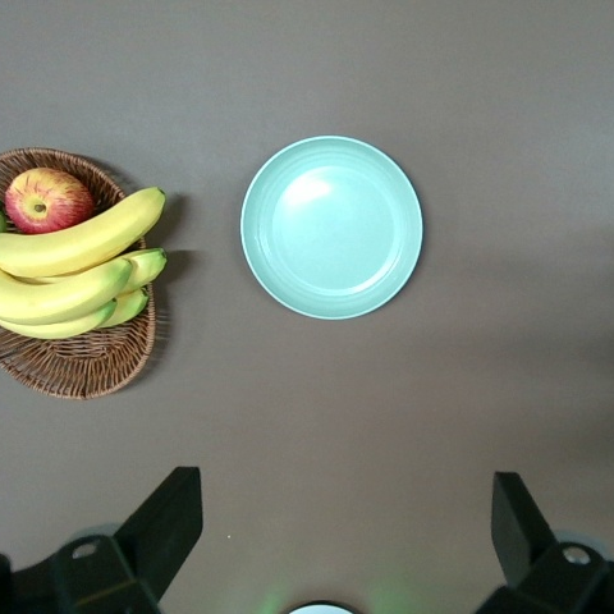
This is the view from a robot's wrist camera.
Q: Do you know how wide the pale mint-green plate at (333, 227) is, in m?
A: ~0.199 metres
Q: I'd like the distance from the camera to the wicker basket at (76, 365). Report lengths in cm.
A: ~58.8 centimetres
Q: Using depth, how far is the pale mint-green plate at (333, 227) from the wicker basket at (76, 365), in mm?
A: ~350 millimetres
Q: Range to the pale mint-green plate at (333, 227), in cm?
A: ~55.8 centimetres
